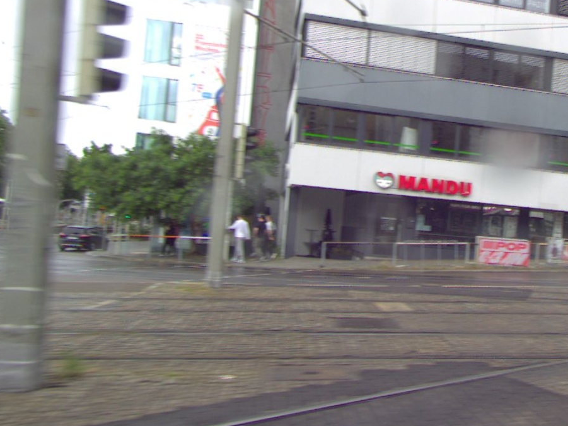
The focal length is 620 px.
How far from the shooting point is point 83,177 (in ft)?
94.6

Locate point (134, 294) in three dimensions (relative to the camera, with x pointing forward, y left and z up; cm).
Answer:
(1113, 247, -134)

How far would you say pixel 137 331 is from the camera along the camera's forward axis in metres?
7.60

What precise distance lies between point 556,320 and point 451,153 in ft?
53.8

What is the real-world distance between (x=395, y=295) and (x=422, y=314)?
7.81 ft

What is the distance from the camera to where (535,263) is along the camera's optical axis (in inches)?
818

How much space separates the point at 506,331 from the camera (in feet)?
25.0

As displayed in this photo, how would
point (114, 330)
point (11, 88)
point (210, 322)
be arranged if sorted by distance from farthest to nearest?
point (210, 322) → point (114, 330) → point (11, 88)

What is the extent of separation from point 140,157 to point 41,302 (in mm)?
24375

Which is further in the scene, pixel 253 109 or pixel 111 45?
pixel 253 109

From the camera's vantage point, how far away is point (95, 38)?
5.16 metres

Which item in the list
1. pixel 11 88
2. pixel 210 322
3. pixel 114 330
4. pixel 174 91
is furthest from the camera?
pixel 174 91

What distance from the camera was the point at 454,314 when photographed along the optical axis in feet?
29.6

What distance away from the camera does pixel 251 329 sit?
25.7ft

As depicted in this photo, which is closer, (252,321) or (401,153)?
(252,321)

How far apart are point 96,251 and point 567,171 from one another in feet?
72.3

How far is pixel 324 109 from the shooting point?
2818 centimetres

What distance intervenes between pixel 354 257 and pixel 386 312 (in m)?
15.3

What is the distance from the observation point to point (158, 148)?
109 ft

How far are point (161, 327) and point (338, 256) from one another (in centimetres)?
1661

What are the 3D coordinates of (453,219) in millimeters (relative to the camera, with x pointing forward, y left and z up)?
(25657, -7218, -267)

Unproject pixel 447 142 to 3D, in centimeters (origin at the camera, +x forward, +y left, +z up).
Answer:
(2938, -794, 331)

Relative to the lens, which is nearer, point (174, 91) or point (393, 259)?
point (393, 259)
